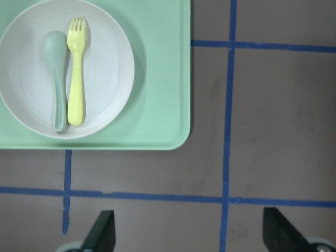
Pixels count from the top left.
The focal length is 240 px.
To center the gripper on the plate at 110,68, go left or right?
left
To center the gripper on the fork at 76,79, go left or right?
left
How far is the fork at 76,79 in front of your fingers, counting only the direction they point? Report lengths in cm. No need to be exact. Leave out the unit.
21
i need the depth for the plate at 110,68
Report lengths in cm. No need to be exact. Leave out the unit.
37
